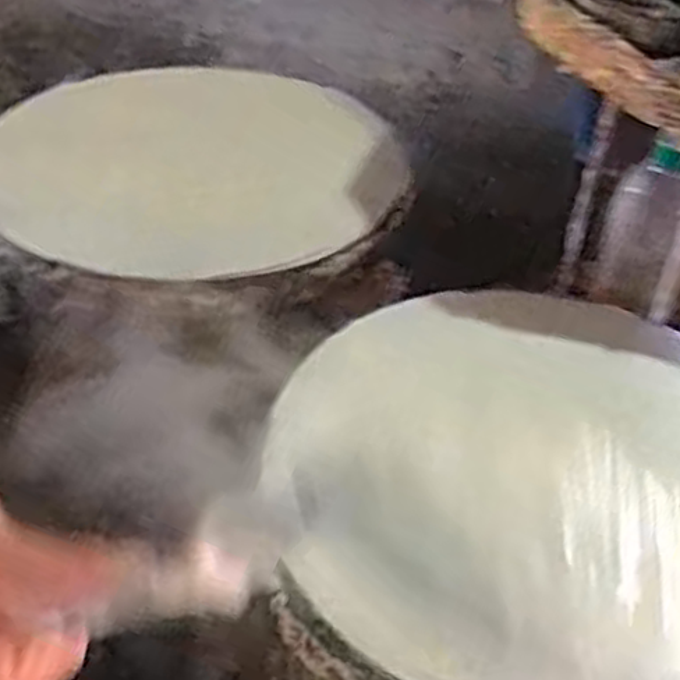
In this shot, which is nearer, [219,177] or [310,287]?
[310,287]

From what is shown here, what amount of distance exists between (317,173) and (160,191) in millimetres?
146

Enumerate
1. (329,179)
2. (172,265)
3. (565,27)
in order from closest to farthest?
1. (565,27)
2. (172,265)
3. (329,179)

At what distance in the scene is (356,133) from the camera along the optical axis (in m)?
1.006

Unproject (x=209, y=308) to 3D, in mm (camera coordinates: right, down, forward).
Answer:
(-105, -26, 794)

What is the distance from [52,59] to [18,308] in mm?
541

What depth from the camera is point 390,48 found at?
1.147 m

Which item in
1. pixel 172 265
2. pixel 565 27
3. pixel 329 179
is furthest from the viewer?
pixel 329 179

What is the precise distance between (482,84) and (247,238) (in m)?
0.433

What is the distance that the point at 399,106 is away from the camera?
118.1 centimetres

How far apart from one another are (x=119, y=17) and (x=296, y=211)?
1.748 feet

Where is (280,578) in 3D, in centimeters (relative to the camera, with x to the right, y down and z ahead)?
(-3.5, 14.3, 57.9)

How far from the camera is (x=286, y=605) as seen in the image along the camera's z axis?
1.865ft

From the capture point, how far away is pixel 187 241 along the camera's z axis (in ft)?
2.698

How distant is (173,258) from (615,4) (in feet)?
1.333

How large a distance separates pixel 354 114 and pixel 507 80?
0.635 ft

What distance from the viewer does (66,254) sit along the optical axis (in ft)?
2.630

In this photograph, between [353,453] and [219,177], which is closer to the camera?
[353,453]

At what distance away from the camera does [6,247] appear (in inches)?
32.62

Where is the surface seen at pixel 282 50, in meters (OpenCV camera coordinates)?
(-0.070, -0.359, 1.201)

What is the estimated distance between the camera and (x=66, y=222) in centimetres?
83.3

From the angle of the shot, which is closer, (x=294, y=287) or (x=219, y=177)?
(x=294, y=287)

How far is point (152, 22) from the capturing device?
1232mm
